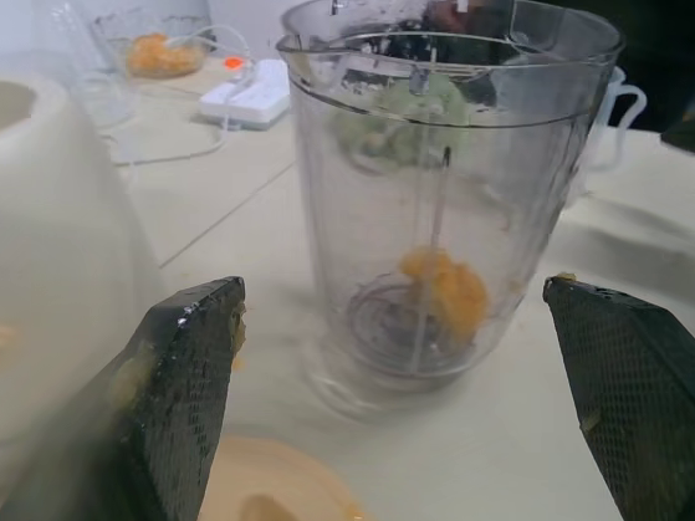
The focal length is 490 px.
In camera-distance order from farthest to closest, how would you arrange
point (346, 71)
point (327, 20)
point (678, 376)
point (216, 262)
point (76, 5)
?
point (76, 5), point (216, 262), point (327, 20), point (346, 71), point (678, 376)

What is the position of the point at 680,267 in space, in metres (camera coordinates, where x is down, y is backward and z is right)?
(0.005, -0.356, 0.246)

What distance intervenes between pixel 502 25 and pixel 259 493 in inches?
9.27

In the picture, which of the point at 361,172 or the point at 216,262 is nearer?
the point at 361,172

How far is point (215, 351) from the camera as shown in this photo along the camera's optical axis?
0.085 m

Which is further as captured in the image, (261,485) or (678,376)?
(261,485)

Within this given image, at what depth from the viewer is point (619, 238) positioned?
386 millimetres

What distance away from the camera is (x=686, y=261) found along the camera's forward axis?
36.4 cm

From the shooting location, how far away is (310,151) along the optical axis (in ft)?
0.637

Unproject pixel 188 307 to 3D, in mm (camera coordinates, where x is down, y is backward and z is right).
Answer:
(7, -78, -25)

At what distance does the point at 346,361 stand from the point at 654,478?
226 mm

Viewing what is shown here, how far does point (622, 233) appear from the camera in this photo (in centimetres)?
39.3

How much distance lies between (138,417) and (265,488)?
0.155m

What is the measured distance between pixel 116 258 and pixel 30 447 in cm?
9.3

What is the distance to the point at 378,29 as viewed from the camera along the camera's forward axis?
23.4cm

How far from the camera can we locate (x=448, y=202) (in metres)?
0.176

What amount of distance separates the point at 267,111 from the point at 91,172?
15.04 inches

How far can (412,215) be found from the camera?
0.602 feet

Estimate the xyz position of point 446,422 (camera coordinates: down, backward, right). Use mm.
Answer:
(83, -251, 51)

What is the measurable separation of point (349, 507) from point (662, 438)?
15.4 centimetres

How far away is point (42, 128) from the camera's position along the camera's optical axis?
17.3 centimetres

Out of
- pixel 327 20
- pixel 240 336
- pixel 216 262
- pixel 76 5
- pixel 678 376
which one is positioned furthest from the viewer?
pixel 76 5

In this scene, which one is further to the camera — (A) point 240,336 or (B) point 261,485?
(B) point 261,485
